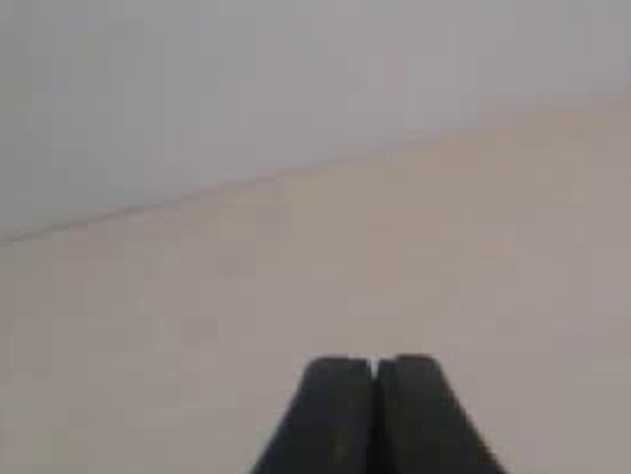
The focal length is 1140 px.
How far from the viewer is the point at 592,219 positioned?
55.4cm

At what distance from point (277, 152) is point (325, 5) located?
0.321 feet

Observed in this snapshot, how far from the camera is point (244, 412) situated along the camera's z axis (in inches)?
19.92

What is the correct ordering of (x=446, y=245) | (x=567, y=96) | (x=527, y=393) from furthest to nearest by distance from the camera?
(x=567, y=96), (x=446, y=245), (x=527, y=393)

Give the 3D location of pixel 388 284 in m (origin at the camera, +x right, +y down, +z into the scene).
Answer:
(0.035, 0.023, 0.556)

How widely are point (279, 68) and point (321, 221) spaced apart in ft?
0.316

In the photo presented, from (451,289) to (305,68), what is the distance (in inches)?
7.07

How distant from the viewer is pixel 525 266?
1.763ft

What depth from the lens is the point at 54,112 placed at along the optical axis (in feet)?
2.201

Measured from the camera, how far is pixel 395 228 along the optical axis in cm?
59.6

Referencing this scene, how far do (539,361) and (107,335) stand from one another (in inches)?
8.83

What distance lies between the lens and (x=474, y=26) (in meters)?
0.638

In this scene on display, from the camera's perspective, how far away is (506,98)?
2.173ft

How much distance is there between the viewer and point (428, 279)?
55.0 cm

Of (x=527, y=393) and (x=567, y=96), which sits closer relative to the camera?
(x=527, y=393)

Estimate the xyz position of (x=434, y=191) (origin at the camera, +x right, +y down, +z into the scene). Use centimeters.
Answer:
(6.5, -2.4, 61.9)

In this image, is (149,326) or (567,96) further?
(567,96)

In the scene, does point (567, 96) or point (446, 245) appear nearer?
point (446, 245)

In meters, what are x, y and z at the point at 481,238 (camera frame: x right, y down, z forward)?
(0.082, 0.001, 0.568)

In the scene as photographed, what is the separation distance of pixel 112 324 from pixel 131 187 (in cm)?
12.6

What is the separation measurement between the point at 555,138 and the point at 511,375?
19.8 centimetres

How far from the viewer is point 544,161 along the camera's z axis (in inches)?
24.15

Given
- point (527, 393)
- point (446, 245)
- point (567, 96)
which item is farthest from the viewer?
point (567, 96)
